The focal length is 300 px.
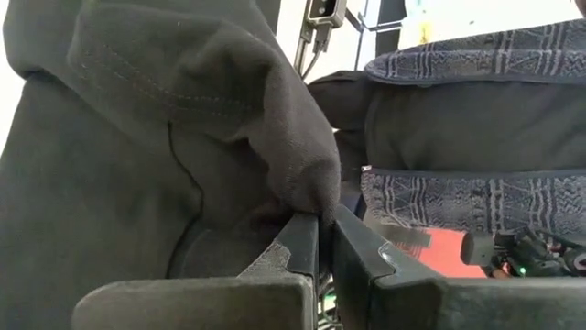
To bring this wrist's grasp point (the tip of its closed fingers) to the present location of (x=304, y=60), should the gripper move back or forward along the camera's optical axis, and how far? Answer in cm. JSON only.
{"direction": "forward", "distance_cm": 35.2}

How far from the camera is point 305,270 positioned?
61mm

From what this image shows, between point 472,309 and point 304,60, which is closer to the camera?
point 472,309

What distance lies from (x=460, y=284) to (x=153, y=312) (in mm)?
37

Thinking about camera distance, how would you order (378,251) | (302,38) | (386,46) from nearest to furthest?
(378,251)
(302,38)
(386,46)

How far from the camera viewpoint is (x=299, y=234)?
0.079m

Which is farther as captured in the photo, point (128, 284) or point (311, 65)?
point (311, 65)

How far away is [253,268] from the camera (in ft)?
0.208

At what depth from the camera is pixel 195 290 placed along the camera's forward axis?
3.5cm

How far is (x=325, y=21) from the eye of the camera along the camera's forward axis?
438 mm

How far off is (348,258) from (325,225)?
0.019 metres

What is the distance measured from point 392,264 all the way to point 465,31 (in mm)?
2399

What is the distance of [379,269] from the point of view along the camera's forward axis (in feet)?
0.199

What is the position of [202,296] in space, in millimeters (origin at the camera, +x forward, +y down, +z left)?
(35, 15, 11)

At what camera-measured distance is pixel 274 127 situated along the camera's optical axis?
103 mm

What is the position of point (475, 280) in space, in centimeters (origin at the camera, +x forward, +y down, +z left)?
(3.5, 1.4, -2.2)

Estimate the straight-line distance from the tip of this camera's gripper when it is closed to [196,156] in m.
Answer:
0.067

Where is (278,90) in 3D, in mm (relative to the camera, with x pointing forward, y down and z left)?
(104, -27, 6)

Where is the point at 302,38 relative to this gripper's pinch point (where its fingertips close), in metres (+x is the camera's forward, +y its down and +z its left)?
(0.339, -0.216, -0.001)

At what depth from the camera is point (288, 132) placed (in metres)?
0.100

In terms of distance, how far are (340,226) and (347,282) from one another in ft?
0.051

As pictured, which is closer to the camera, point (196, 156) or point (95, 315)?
point (95, 315)

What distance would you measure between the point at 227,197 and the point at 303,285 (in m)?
0.106

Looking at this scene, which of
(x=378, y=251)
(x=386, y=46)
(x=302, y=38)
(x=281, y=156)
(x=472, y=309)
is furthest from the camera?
(x=386, y=46)

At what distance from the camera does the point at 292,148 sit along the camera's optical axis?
0.099 metres

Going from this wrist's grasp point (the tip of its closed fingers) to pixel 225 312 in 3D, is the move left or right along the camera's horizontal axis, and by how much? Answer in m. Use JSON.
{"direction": "left", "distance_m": 0.019}
